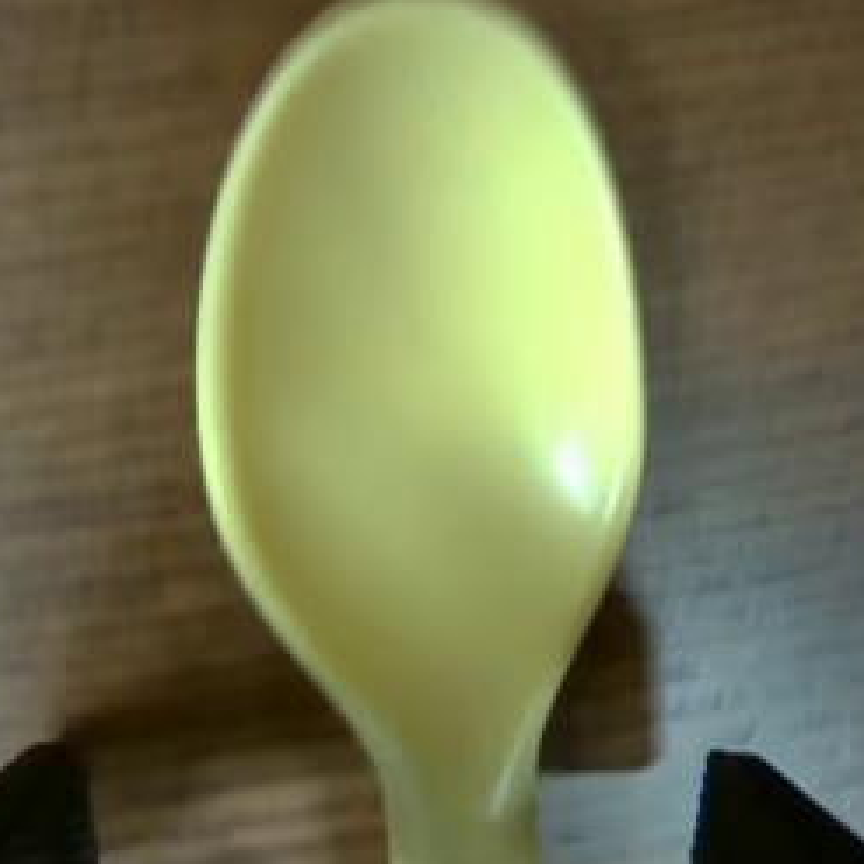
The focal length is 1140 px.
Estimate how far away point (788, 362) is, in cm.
9.7
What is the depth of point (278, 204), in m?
0.079
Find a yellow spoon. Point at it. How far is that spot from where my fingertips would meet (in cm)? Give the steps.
Where the fingertips would meet: at (389, 801), depth ≈ 9.5 cm
Yellow spoon: at (421, 348), depth ≈ 8.2 cm
Ahead = object depth − fingertip depth = 8.2 − 9.5 = -1.3 cm
Right of the fingertips ≈ 0.2 cm
Down from the fingertips ≈ -3.7 cm
Distance = √(ahead² + right² + down²) = √((-1.3)² + 0.2² + (-3.7)²) = 3.9 cm
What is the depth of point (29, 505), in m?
0.090
